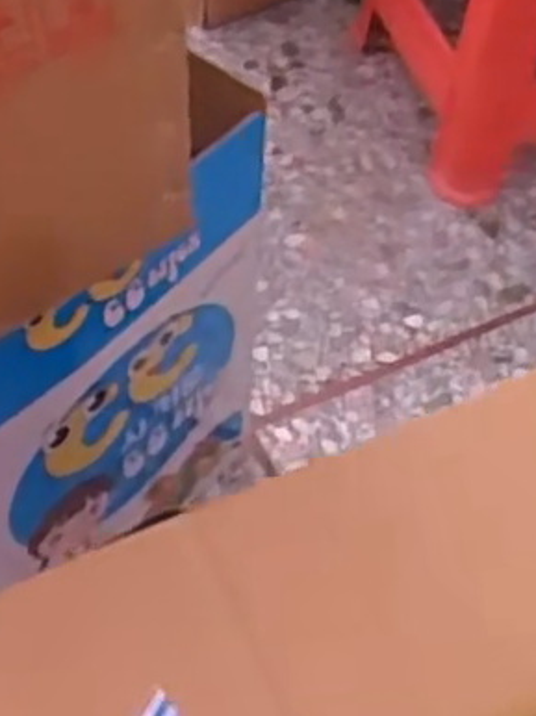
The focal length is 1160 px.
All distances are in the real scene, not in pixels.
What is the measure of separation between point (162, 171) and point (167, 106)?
0.156 feet

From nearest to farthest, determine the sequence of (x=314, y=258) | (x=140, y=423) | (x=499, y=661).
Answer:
(x=499, y=661)
(x=140, y=423)
(x=314, y=258)

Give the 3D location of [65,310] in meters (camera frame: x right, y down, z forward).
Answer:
(-0.130, -0.031, 0.749)

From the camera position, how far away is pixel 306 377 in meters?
1.278

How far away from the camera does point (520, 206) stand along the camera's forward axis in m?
1.435

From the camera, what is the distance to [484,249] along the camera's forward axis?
4.585ft

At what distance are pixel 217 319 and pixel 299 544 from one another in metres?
0.463

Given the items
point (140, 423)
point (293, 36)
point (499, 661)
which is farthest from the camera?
point (293, 36)

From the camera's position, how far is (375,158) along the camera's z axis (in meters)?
1.465

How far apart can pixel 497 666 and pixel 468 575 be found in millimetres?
38

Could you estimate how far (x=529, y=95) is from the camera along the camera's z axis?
136.1 centimetres

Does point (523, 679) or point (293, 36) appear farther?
point (293, 36)

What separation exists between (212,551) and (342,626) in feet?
0.210

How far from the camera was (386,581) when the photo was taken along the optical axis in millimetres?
519

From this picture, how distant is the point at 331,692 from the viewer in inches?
20.46

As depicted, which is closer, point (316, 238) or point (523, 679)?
point (523, 679)

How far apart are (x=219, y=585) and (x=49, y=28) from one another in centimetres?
26.6

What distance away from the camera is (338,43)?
63.15 inches

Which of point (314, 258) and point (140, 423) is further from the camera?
point (314, 258)

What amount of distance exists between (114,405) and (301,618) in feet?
1.316

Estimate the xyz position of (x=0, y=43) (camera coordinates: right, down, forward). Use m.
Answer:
(-0.125, -0.146, 0.525)

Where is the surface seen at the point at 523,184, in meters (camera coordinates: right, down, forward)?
(0.328, -0.222, 1.476)

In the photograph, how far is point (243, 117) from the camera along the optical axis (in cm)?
81.4
